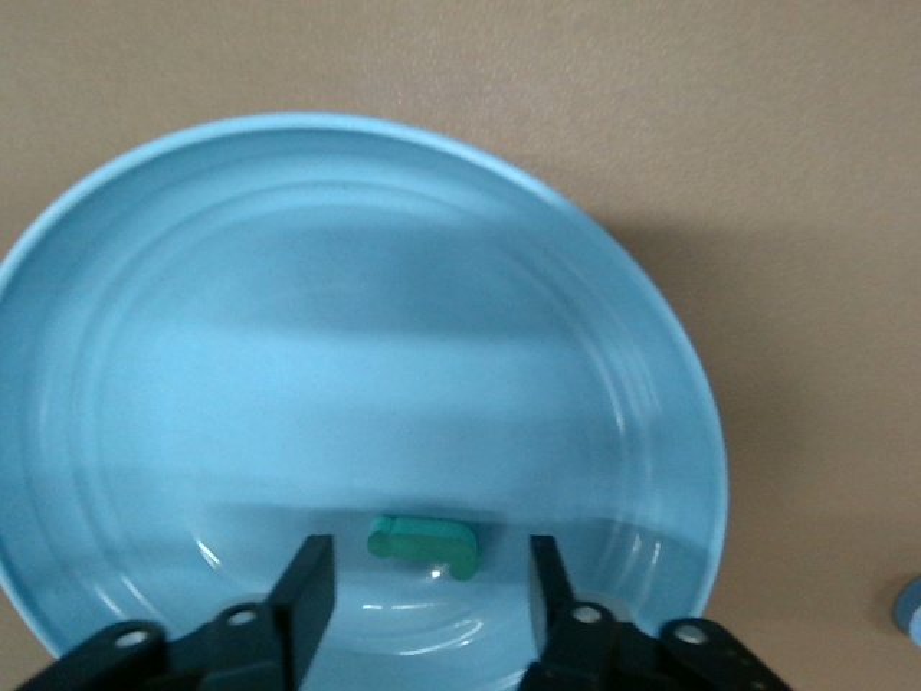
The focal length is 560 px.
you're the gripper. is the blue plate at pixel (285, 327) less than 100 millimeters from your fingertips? Yep
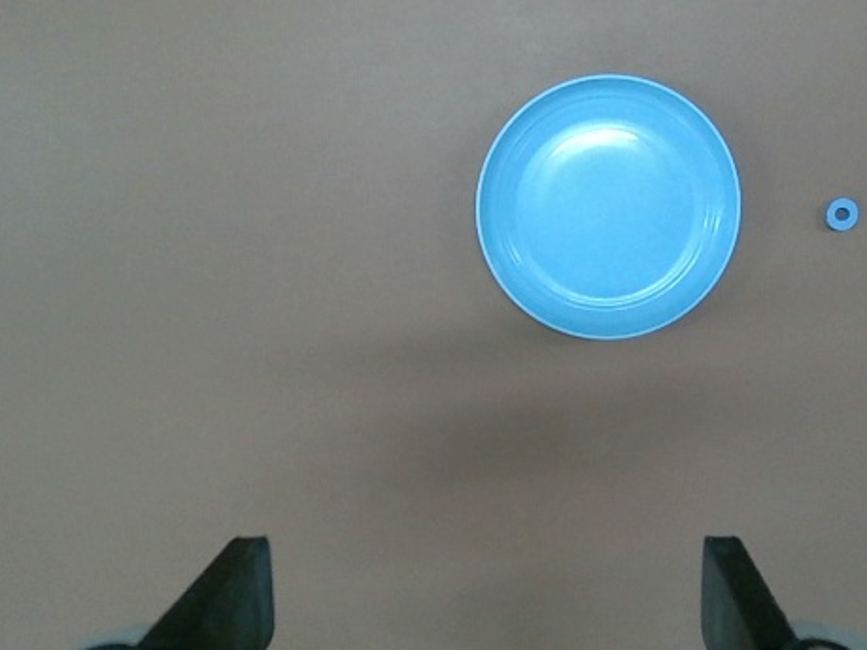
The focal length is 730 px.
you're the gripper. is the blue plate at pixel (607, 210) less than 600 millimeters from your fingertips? Yep
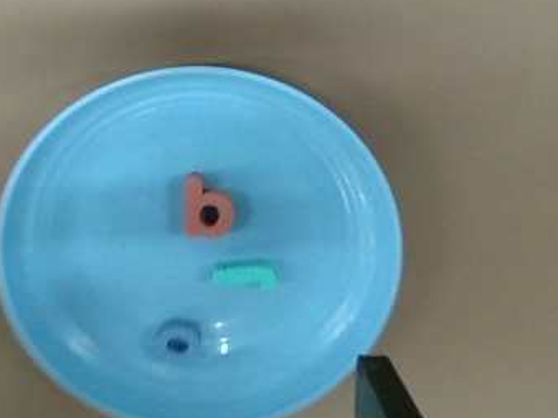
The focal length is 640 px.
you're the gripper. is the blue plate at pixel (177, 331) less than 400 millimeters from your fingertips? Yep
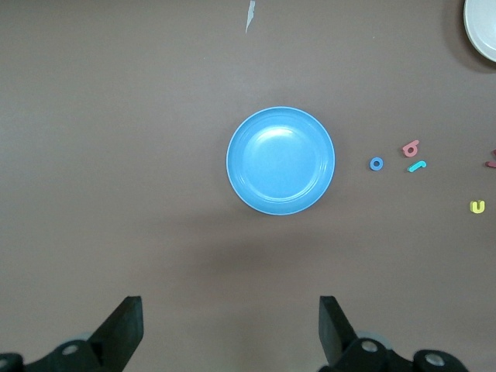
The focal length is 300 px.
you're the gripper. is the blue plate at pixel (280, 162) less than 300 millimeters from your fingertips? Nope
